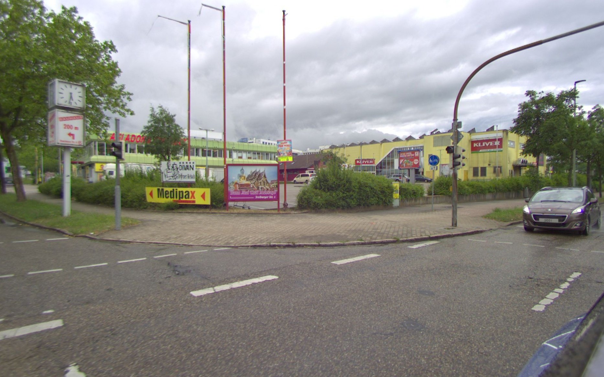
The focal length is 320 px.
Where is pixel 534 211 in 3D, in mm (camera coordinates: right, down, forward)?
(8080, 783, 11347)

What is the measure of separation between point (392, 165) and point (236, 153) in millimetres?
37709

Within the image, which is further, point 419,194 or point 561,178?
point 561,178

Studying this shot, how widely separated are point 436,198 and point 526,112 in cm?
740

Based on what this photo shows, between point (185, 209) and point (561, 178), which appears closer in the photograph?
point (185, 209)

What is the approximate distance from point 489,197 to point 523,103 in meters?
12.3

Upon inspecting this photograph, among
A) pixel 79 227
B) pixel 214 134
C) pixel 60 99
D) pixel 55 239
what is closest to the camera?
pixel 55 239

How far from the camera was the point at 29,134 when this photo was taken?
865 inches

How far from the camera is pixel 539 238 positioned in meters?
9.91

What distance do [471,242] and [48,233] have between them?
12.9 m

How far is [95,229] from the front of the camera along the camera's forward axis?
10.1m

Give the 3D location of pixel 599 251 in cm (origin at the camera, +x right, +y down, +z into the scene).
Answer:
(705, 144, 775)

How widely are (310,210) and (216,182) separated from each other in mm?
4778

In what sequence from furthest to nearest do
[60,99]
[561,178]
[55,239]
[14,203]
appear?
[561,178] > [14,203] > [60,99] > [55,239]

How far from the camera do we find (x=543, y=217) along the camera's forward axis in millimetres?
10813

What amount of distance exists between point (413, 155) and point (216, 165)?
35378 millimetres

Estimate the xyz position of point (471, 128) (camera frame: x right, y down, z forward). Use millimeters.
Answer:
(35550, -12109, 67854)

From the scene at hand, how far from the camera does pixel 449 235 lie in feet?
34.1

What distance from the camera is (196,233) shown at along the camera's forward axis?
31.6 ft

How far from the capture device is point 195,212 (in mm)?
13979

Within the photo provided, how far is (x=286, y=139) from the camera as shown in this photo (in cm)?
1493

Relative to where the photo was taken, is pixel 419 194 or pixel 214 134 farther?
pixel 214 134

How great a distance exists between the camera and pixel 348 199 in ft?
53.7
